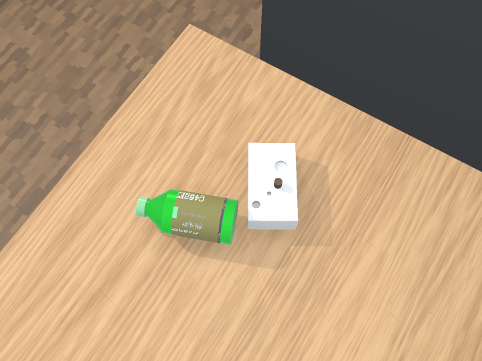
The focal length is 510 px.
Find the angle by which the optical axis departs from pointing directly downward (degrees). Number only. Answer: 23
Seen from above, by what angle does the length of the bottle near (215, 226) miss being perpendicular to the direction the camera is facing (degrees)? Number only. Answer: 10
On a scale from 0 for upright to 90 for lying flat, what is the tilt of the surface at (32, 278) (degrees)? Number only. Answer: 90
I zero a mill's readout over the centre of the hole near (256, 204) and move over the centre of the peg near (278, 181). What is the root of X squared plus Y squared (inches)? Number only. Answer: 2
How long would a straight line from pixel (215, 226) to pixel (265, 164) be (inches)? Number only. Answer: 5
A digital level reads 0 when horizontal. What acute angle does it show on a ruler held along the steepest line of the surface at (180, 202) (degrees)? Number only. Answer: 10
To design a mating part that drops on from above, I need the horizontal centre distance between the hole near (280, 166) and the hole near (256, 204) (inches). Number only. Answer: 3
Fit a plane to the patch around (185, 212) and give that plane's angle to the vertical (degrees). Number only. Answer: 75
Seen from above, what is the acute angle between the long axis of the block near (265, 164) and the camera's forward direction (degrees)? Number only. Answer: 1
